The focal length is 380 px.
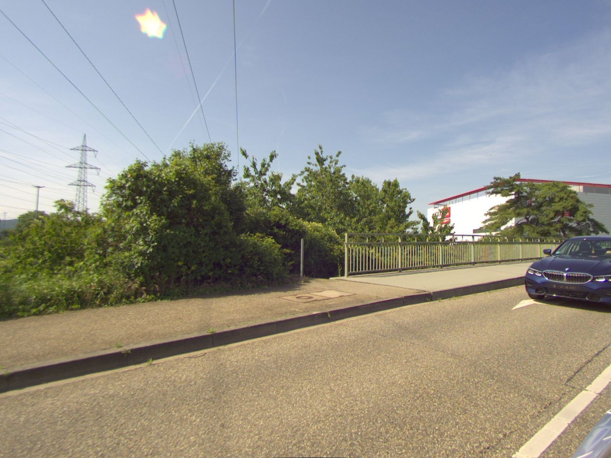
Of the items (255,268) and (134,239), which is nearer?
(134,239)

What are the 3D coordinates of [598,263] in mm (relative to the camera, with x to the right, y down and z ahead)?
(5789, 660, 7365)

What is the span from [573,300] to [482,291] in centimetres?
184

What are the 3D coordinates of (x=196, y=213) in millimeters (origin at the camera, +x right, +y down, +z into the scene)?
(-2371, -334, 8315)

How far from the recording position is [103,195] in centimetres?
783

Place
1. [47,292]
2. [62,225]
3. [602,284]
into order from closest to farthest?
[47,292]
[602,284]
[62,225]

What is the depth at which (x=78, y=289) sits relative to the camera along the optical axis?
256 inches

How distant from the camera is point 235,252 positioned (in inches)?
340

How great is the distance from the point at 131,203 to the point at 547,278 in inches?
353

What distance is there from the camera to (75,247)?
27.5 feet

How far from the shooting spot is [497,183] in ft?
145

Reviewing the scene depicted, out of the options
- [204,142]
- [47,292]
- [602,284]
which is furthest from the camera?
[204,142]

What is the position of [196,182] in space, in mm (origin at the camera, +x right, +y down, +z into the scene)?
(-2387, -980, 8378)

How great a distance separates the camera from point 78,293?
256 inches

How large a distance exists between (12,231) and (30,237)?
21.2 inches

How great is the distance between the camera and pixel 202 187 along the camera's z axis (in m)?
8.59

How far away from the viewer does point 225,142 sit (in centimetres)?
1188

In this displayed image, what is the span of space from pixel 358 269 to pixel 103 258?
650 cm

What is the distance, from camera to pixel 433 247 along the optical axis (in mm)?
16850

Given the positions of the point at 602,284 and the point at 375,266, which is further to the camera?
the point at 375,266

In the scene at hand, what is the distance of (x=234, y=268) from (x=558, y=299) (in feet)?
23.2

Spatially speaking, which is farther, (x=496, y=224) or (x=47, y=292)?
(x=496, y=224)

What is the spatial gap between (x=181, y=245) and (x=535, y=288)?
747 cm
